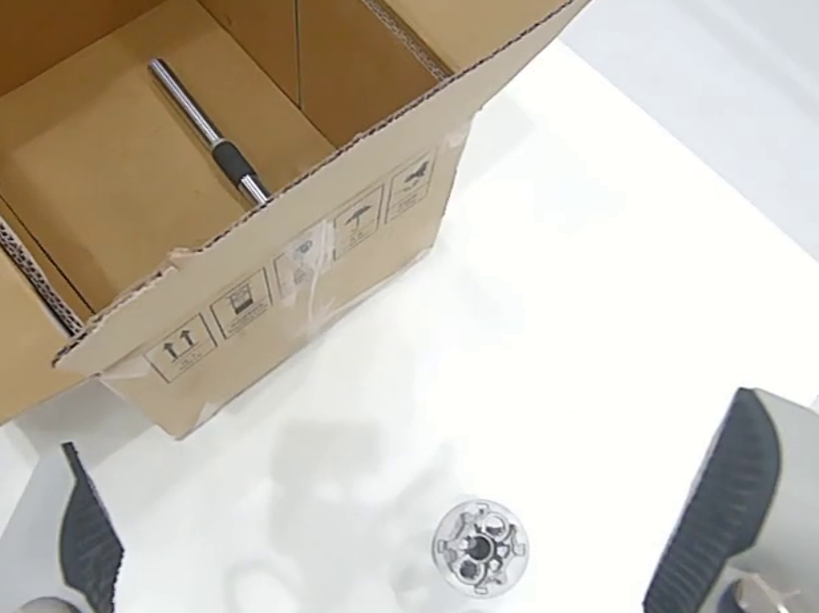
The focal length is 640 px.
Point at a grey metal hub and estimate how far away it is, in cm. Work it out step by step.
Location: (482, 539)
Edge pixels: (446, 513), (515, 582)
Size in pixels = √((515 − 446)² + (582 − 513)²) = 98 px
Physical size ≈ 5.8 cm
Distance = focal length × physical size ÷ size in pixels = 640 × 5.8 ÷ 98 = 37.9 cm
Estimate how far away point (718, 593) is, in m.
0.080
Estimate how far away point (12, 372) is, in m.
0.269
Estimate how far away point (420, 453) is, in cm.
44.9
